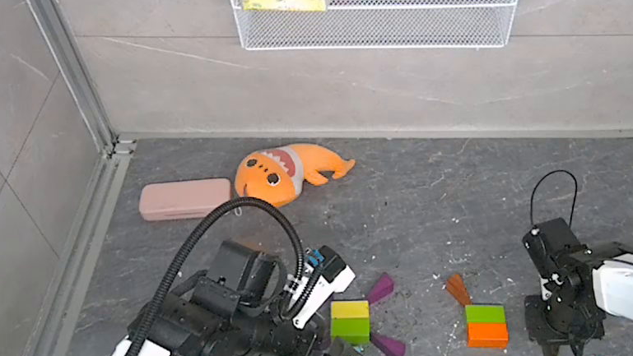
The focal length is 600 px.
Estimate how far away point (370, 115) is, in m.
1.23
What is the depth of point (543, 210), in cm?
111.4
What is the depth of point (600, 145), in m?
1.22
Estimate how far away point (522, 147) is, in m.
1.22
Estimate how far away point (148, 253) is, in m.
1.05
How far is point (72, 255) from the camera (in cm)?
110.5
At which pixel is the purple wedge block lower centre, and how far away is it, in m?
(394, 350), 0.923 m
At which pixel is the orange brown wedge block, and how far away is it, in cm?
(454, 285), 99.1 cm
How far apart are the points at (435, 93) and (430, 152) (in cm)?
11.8
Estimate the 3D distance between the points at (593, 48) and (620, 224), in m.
0.33
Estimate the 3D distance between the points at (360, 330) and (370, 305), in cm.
4.6
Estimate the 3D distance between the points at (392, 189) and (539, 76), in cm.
35.7
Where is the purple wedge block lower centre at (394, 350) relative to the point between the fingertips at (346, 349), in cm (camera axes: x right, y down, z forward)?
7.0, 4.8, 16.8
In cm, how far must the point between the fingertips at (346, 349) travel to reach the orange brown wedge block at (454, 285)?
29.6
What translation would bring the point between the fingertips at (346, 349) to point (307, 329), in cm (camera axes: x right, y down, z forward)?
-4.0, -4.7, -9.2
